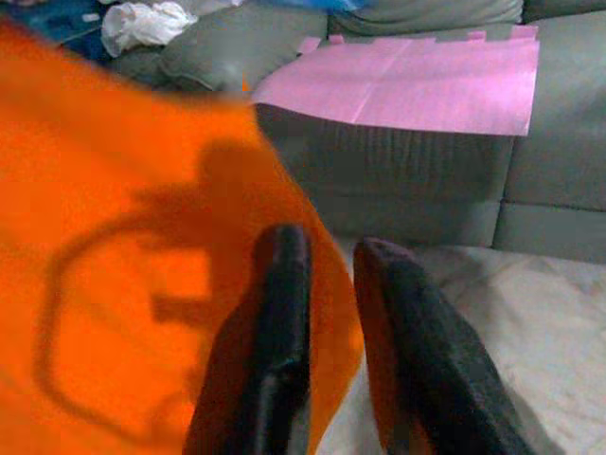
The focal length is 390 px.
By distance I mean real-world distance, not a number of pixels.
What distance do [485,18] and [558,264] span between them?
0.667 metres

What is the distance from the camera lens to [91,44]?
989 millimetres

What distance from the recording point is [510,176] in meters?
0.705

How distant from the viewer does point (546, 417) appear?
26.59 inches

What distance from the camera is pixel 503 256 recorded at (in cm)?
91.9

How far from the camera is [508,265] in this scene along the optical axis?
900 millimetres

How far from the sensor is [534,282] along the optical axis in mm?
857

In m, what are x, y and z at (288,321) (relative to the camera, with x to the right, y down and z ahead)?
(-0.003, 0.016, 0.063)

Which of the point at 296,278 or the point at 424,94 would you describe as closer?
the point at 296,278

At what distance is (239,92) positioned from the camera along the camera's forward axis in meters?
0.846

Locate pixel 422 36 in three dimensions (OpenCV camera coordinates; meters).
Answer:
(0.313, -0.501, 1.005)

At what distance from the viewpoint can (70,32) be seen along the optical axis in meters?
0.950

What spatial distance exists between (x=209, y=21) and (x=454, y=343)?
40.73 inches

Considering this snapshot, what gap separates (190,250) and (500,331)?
0.840 meters

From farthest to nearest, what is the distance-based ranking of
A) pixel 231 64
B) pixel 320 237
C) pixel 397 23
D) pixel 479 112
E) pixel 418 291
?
1. pixel 397 23
2. pixel 231 64
3. pixel 479 112
4. pixel 320 237
5. pixel 418 291

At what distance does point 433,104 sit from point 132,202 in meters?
0.671

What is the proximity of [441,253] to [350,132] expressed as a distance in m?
0.427

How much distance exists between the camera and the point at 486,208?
2.561ft

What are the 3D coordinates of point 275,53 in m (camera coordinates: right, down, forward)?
(-0.074, -0.434, 0.962)

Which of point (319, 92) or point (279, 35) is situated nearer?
point (319, 92)

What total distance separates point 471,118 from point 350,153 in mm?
229

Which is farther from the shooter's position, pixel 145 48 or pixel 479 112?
pixel 145 48

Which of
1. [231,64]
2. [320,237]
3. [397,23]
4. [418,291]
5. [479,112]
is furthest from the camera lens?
[397,23]
